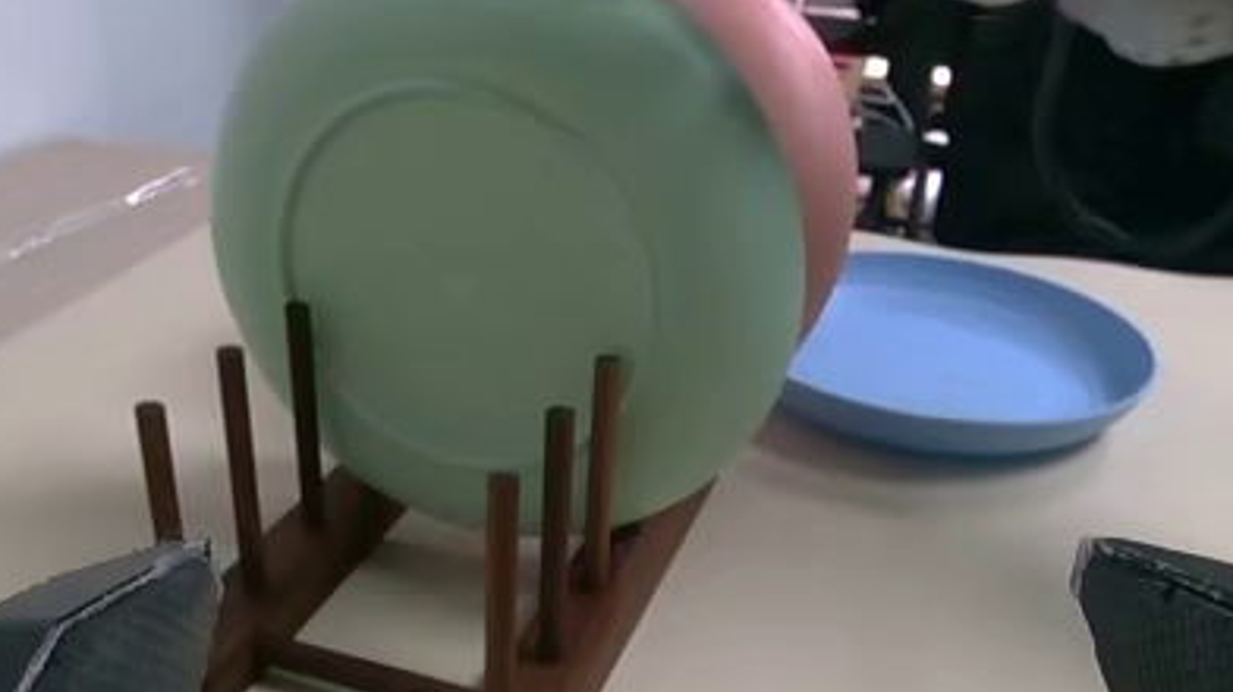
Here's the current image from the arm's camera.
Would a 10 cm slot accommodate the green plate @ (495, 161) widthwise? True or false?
false
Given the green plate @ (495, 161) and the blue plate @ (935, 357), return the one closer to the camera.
the green plate
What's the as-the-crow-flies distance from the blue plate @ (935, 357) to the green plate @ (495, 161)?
roughly 0.318 m
